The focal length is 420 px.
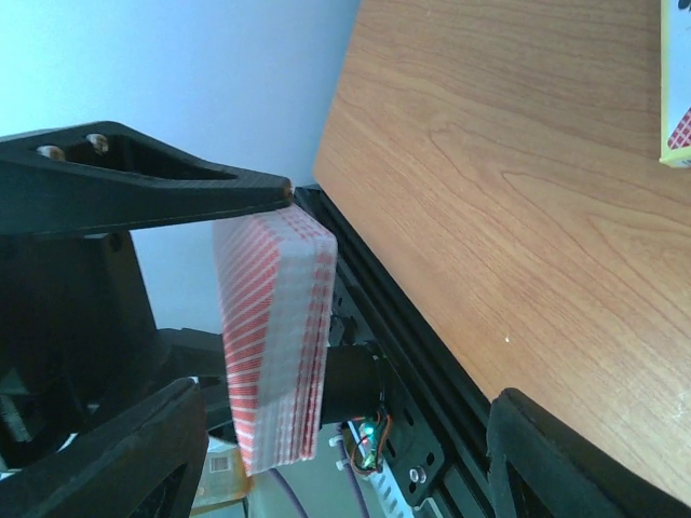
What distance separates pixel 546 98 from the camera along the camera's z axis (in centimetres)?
23.6

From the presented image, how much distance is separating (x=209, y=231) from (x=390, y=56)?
0.329 m

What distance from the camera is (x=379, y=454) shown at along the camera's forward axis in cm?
34.9

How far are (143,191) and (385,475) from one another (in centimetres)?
33.4

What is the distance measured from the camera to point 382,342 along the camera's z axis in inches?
14.38

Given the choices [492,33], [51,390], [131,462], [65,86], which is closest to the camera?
[131,462]

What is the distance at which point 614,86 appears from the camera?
203 millimetres

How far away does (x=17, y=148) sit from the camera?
0.349 ft

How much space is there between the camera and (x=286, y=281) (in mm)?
93

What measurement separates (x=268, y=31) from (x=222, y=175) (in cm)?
40.2

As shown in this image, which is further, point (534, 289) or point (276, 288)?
point (534, 289)

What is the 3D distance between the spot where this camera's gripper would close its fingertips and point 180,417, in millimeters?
36

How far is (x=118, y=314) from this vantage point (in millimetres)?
163

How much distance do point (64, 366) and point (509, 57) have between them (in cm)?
28.1

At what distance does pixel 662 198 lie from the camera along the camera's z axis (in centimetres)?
18.3

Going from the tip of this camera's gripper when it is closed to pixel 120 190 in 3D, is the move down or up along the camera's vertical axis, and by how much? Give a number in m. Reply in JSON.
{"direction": "up", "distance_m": 0.051}

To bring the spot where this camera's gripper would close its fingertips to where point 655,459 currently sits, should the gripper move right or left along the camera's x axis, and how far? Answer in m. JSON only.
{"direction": "right", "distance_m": 0.133}

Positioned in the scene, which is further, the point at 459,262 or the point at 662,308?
the point at 459,262

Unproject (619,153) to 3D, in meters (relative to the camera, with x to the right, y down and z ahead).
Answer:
(0.131, -0.050, 0.200)

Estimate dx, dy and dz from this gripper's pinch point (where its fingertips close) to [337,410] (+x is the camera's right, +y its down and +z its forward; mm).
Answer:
(-8, 87, 238)

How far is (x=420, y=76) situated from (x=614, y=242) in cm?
21.0

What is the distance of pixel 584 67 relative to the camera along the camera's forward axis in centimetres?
21.7

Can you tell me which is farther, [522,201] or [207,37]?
[207,37]

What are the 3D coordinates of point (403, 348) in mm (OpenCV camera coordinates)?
(47, 74, 347)

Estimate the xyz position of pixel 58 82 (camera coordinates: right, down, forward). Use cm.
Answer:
(-28.7, -17.6, 41.9)

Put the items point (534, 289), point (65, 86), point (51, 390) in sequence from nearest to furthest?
point (51, 390)
point (534, 289)
point (65, 86)

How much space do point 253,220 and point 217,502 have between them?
0.700 m
